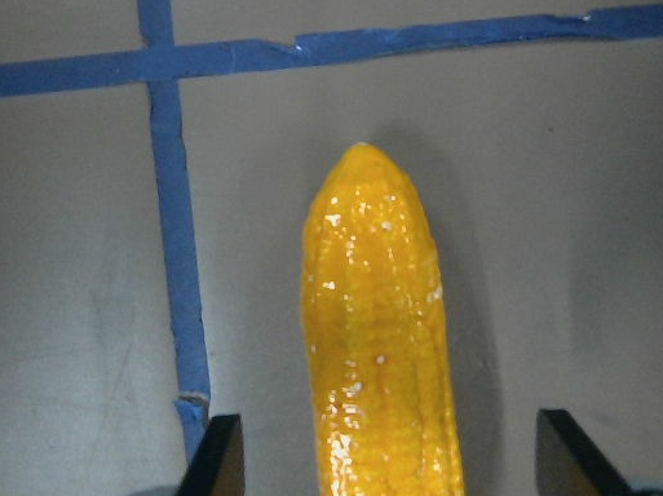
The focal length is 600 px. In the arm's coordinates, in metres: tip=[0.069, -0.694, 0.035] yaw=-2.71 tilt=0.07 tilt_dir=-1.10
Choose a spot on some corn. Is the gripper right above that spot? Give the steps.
Corn: at (379, 336)
Spot straight below the gripper: (388, 440)
Offset right in the picture ≈ -0.002 m
Offset up in the picture ≈ 0.029 m
Picture right, in the arm's axes = (cos(yaw), sin(yaw)) = (cos(-2.71), sin(-2.71)) = (-0.908, -0.418)
Picture up, in the arm's axes = (-sin(yaw), cos(yaw)) = (0.418, -0.908)
Move = offset right × picture right + offset up × picture up = -0.002 × (-0.908, -0.418) + 0.029 × (0.418, -0.908) = (0.014, -0.025) m
Target = tip + move = (0.069, -0.694) + (0.014, -0.025) = (0.083, -0.719) m
Length of the move = √(0.014² + (-0.025)²) = 0.029 m
Lined up (within 0.02 m)? 0.029 ≥ 0.02, so no
